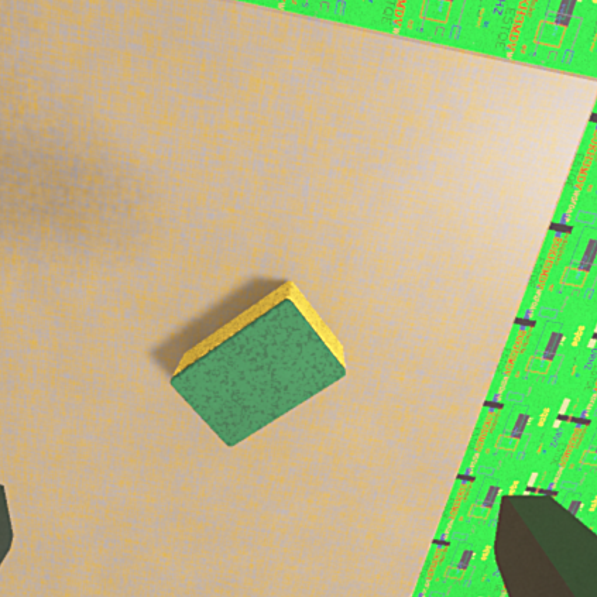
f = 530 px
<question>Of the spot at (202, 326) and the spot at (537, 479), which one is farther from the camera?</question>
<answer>The spot at (537, 479) sits farther back.</answer>
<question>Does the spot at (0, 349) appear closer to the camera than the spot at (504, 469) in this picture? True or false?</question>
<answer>True.</answer>
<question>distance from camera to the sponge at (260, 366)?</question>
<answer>The sponge at (260, 366) sits about 0.305 metres away.</answer>
